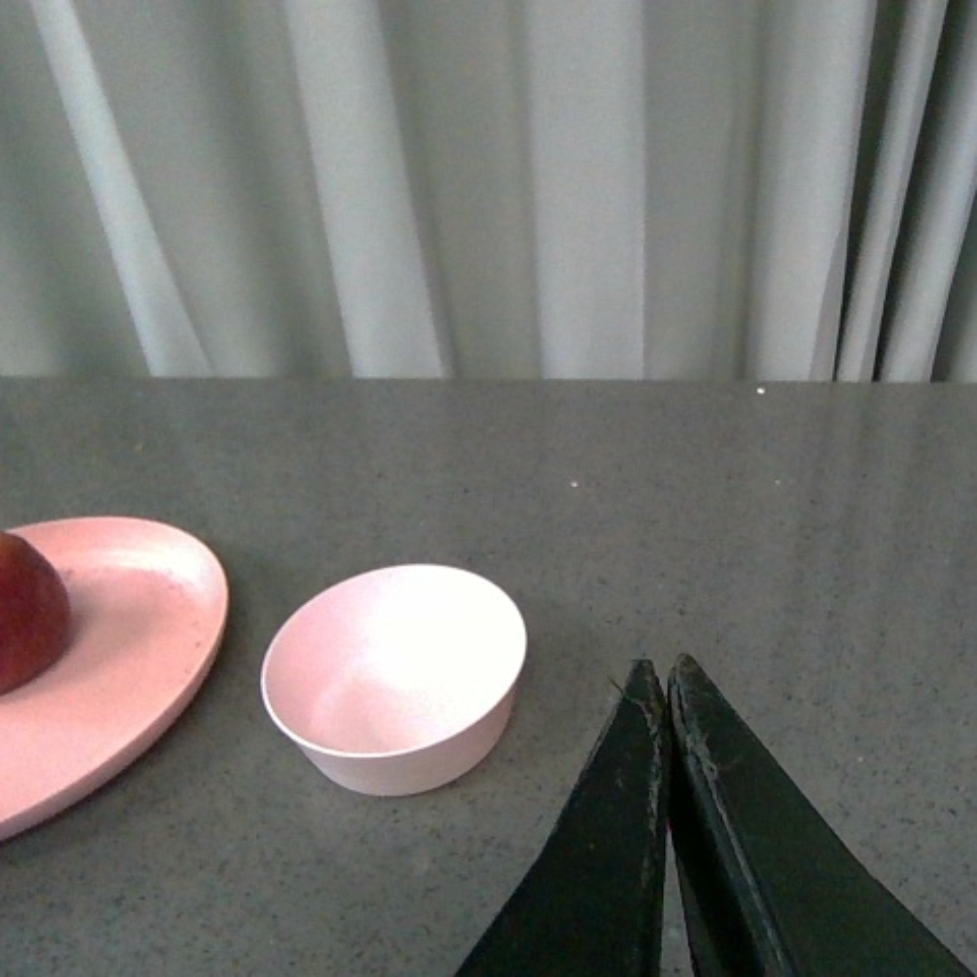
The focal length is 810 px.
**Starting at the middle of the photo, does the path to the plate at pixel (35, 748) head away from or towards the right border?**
away from

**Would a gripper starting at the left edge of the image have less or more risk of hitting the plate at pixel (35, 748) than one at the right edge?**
more

